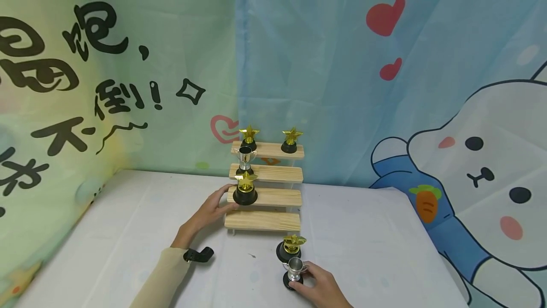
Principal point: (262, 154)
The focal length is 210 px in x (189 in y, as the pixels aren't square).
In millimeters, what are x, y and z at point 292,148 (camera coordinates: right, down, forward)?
(83, -20, 592)

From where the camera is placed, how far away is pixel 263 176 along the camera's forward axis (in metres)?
0.582

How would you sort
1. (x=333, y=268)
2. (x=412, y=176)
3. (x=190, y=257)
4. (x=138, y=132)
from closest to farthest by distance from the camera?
(x=190, y=257), (x=333, y=268), (x=138, y=132), (x=412, y=176)

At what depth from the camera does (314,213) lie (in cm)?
65.4

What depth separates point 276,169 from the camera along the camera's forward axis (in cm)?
59.9

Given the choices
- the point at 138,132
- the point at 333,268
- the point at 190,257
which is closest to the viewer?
the point at 190,257

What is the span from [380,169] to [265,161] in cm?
39.8

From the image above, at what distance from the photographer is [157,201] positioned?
645 millimetres

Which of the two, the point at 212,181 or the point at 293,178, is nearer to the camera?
the point at 293,178

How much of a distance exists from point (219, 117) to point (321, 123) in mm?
277

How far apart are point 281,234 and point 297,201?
0.120m

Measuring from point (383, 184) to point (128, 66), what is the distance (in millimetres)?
884

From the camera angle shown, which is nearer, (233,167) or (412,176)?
(233,167)

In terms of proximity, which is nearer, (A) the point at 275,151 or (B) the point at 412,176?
(A) the point at 275,151

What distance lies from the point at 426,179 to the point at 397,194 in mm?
104

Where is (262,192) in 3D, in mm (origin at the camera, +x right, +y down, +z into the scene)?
(0, 114, 581)

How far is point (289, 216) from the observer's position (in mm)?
586

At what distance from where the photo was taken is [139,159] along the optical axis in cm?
69.7

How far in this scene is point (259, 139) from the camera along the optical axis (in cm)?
61.9

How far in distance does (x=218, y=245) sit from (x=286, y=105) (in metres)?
0.441

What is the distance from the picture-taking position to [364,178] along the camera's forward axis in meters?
0.758

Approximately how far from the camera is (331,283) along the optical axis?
1.428 feet

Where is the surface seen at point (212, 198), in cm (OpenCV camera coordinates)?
(-13.3, 13.0, 56.2)
